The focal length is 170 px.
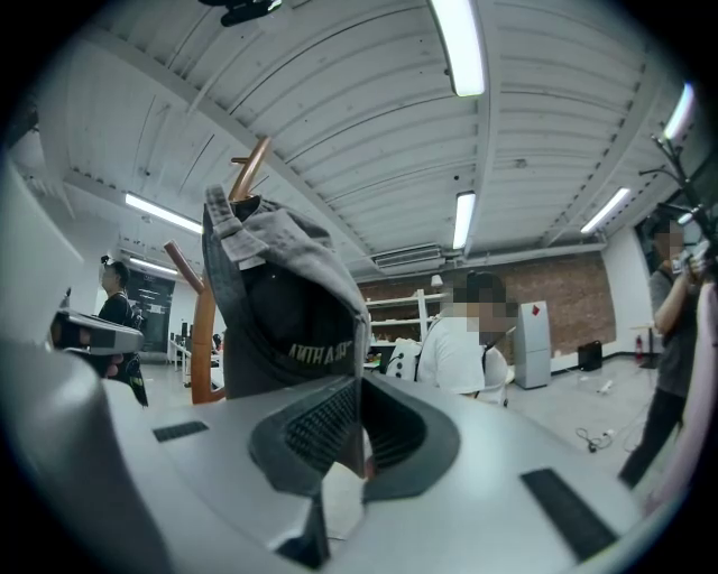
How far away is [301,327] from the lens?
132 mm

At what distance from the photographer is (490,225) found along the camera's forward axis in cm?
248.9

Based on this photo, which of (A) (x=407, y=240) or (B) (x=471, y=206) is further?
(A) (x=407, y=240)

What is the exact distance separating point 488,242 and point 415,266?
1677 millimetres

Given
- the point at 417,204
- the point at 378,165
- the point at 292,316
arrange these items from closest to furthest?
the point at 292,316
the point at 378,165
the point at 417,204

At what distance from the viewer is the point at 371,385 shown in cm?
9.5

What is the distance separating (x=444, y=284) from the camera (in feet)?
10.812

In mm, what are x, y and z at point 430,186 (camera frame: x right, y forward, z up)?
(876, 1834, 1250)

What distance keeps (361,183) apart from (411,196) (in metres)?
0.683

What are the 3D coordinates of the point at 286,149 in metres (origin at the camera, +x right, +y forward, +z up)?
(-0.706, 1.306, 1.340)

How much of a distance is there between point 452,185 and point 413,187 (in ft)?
1.663

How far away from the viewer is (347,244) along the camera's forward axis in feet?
10.143

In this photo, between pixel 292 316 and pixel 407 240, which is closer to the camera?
pixel 292 316

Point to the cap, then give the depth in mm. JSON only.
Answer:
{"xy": [281, 325], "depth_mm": 133}

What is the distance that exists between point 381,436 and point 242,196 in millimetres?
409

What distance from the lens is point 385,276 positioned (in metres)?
3.933

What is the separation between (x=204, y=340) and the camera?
195 millimetres

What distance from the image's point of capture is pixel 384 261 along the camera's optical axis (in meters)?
3.489
